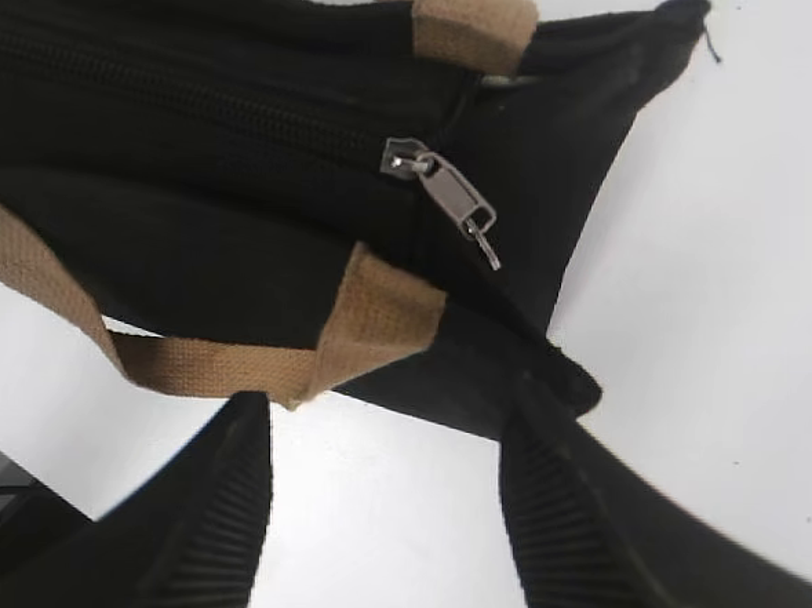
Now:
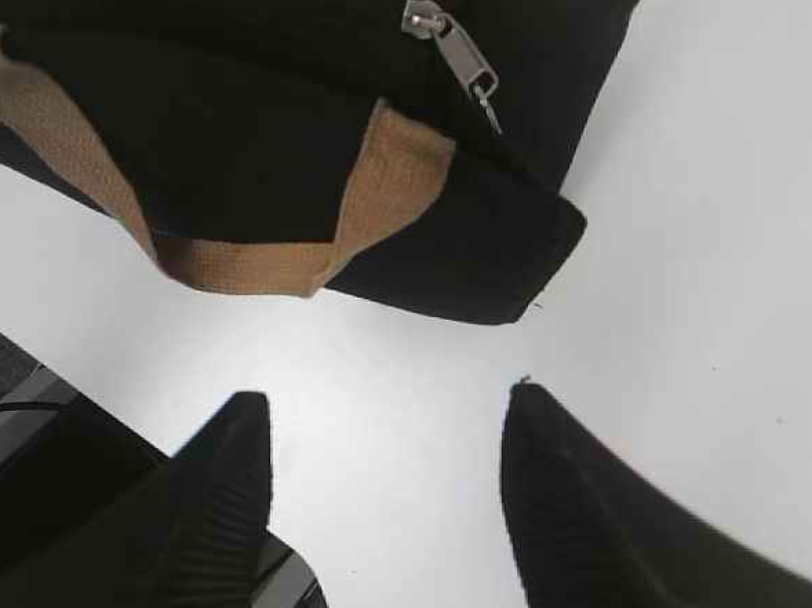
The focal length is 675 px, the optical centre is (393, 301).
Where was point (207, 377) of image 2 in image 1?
hidden
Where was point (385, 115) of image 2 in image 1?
[364, 263]
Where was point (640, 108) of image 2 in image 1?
[645, 176]
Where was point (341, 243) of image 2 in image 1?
[321, 372]
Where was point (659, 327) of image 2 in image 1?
[672, 408]
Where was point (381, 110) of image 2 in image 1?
[359, 258]
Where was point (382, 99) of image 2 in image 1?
[360, 245]
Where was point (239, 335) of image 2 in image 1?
hidden
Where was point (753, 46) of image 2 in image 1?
[764, 111]
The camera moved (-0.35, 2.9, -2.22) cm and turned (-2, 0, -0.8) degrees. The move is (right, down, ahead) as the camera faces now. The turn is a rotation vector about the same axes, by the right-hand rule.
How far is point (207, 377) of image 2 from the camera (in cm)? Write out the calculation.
Match in image 1: hidden, so can't triangulate
Depth ≈ 39.6 cm
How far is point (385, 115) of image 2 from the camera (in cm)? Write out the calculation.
Match in image 1: (364, 263)
Lens distortion: small
Corrected for the turn = (364, 263) rotated by (2, 0, 0.8) degrees = (365, 239)
Shift in y = 239 − 115 = 124 px
Pixels from centre = 239 − 301 = -62 px
Depth = (focal length × move down − pixels from centre × move ahead) ÷ shift = (675 × 2.9 − (-62) × (-2.22)) ÷ 124 = (1957.5 − 137.64) ÷ 124 = 1819.86 ÷ 124 = 14.7 cm
